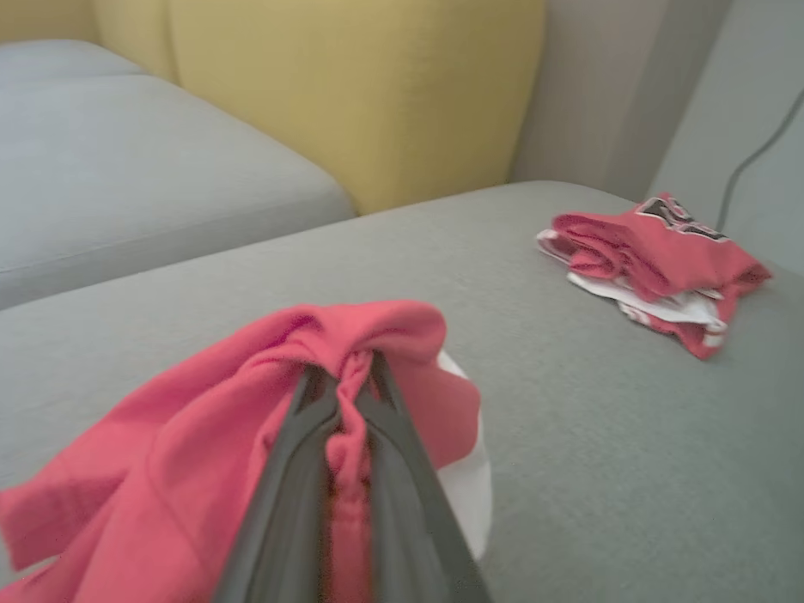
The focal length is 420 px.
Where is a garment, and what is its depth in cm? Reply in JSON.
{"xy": [648, 252], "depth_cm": 34.5}
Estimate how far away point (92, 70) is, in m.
1.423
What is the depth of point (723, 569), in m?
0.214
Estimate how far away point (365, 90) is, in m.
0.653
